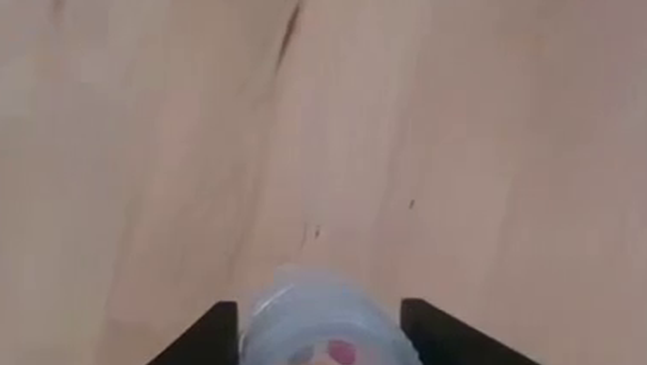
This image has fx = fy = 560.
**Question:** Report the point-to-point distance between the point at <393, 303> and the point at <121, 164>. I need it in meters.
**Answer:** 0.118 metres

**Question:** Report the point-to-point distance between the point at <489, 212> and the point at <412, 355>. I need it in meters.
**Answer:** 0.139 metres

**Question:** Report the point-to-point distance between the point at <467, 90> and the point at <486, 186>. I need it in meters.
**Answer:** 0.038 metres

